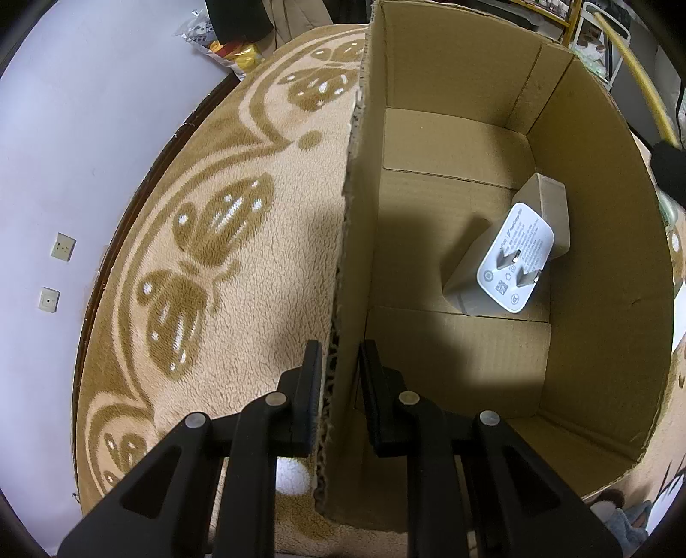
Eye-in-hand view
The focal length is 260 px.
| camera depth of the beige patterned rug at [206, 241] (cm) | 21.2 |
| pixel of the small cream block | [549, 202] |
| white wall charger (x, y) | [510, 258] |
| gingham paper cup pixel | Not in view. |
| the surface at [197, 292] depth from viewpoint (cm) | 20.0 |
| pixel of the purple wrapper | Can't see any purple wrapper. |
